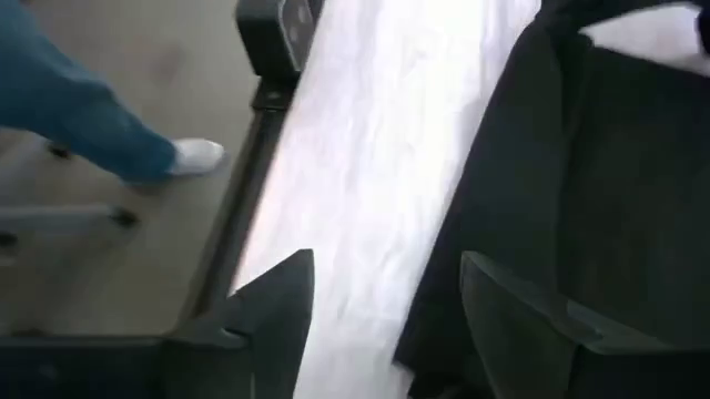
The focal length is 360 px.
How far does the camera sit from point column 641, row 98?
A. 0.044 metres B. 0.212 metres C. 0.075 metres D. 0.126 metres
B
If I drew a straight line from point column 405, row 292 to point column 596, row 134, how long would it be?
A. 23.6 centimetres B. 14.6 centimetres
B
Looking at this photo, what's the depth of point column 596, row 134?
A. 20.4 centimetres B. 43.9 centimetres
A
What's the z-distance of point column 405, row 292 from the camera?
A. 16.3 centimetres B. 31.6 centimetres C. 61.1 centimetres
A
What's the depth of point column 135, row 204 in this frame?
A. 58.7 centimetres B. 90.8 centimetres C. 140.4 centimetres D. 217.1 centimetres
B
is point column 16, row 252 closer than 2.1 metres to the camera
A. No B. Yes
B
